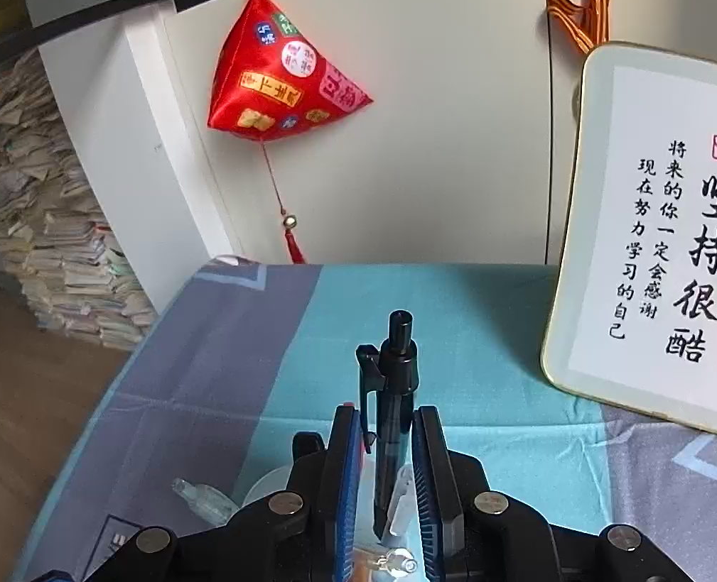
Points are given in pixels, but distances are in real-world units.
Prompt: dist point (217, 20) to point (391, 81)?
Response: A string stretched from point (217, 20) to point (391, 81) would measure 26.4 centimetres.

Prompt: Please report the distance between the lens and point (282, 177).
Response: The depth of point (282, 177) is 65.4 centimetres.

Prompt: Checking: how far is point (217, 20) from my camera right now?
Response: From where the picture was taken, point (217, 20) is about 50.4 centimetres away.

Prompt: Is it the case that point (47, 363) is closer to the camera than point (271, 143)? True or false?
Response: False.

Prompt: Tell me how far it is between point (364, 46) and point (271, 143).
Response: Taking depth into account, point (364, 46) and point (271, 143) are 20.8 centimetres apart.

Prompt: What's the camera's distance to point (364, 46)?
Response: The camera depth at point (364, 46) is 48.8 centimetres.

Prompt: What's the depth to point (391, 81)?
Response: Point (391, 81) lies at roughly 51.1 centimetres from the camera.

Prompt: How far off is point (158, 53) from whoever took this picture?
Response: The range from the camera to point (158, 53) is 54.3 centimetres.

